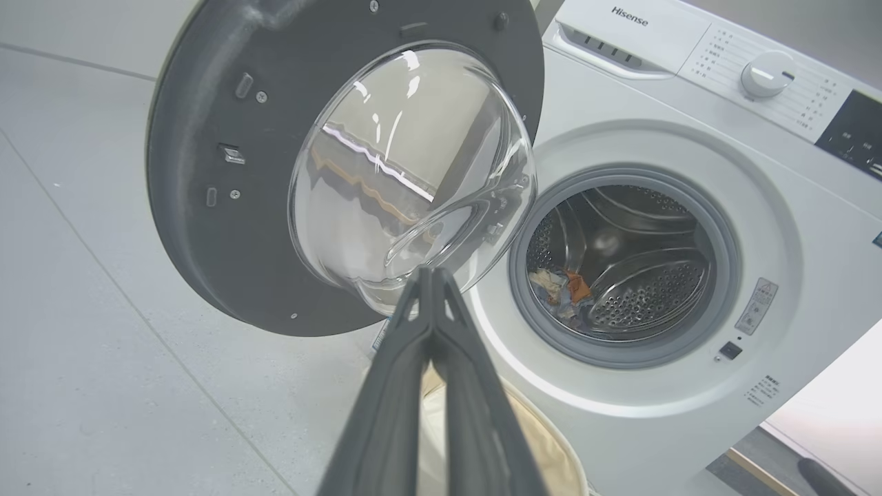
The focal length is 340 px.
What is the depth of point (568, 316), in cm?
73.0
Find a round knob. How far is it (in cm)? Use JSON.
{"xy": [770, 73], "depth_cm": 42.8}
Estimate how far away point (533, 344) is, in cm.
64.5
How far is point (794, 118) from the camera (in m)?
0.42
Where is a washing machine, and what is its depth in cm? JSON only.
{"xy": [620, 162], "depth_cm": 52.4}
